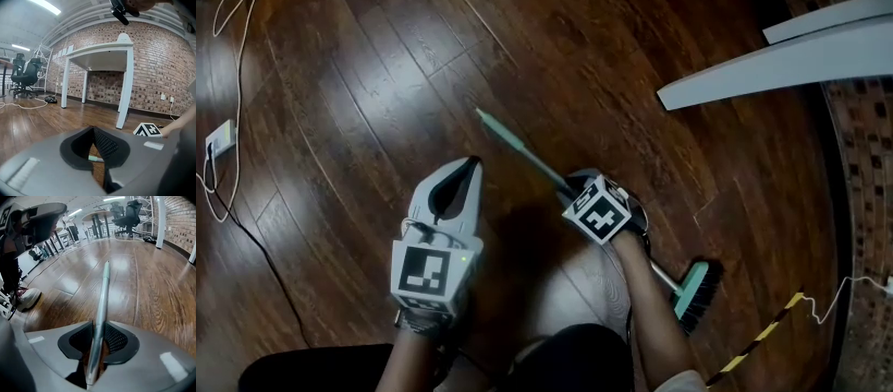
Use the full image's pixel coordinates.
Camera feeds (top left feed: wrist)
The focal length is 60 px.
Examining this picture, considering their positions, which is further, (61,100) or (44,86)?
(44,86)

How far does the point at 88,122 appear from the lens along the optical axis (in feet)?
1.638

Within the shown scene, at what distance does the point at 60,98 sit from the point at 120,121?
4.588 feet

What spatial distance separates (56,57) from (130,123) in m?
2.706

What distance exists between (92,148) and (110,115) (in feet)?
1.738

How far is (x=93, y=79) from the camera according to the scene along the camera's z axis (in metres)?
1.146

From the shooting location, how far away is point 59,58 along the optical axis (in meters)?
1.497

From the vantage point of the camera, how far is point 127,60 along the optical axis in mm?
404

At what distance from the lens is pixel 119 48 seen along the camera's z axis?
16.37 inches

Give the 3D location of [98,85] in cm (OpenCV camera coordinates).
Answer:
(2.0, -25.2, 112.0)

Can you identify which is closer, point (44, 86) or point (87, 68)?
point (87, 68)

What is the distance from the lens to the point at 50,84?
5.550 feet

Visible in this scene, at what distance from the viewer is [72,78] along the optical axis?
1.331 metres

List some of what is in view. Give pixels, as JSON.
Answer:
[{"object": "brick wall", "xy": [153, 68]}]

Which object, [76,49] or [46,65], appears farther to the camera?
[46,65]

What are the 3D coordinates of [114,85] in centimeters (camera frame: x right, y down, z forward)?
(31.0, -23.1, 102.4)

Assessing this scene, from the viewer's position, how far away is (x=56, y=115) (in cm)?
48.6

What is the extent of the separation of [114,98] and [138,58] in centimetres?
87.9
